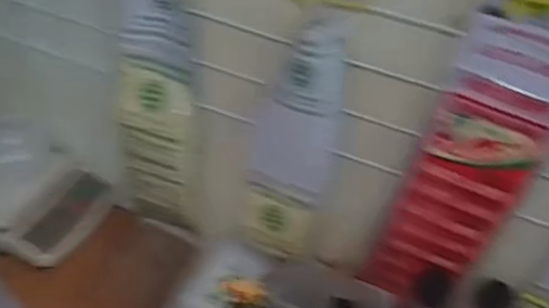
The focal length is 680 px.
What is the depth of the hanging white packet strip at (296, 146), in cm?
74.0
